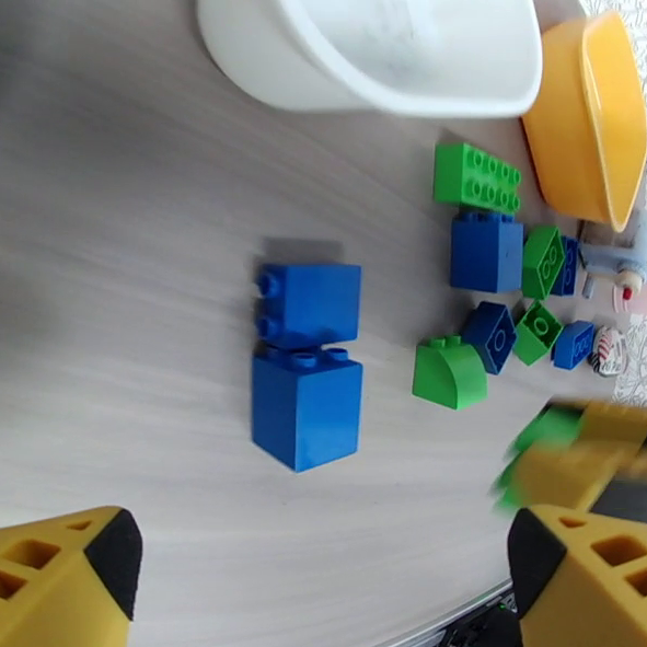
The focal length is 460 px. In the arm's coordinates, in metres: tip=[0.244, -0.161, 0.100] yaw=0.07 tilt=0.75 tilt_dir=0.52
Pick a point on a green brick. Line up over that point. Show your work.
Green brick: pixel (476, 178)
Where the gripper would land: (152, 421)
Offset right in the image ≈ 0.172 m
Offset up in the image ≈ 0.101 m
Image right, in the arm's axes = (cos(yaw), sin(yaw)) = (cos(0.07), sin(0.07)) = (0.998, 0.070)
Image up, in the arm's axes = (-sin(yaw), cos(yaw)) = (-0.070, 0.998)
Move = offset right × image right + offset up × image up = 0.172 × (0.998, 0.070) + 0.101 × (-0.070, 0.998) = (0.165, 0.113) m
New position = tip + move = (0.244, -0.161) + (0.165, 0.113) = (0.409, -0.048) m
Distance to move = √(0.165² + 0.113²) = 0.200 m
Lined up before moving (within 0.02 m)? 0.200 ≥ 0.02, so no
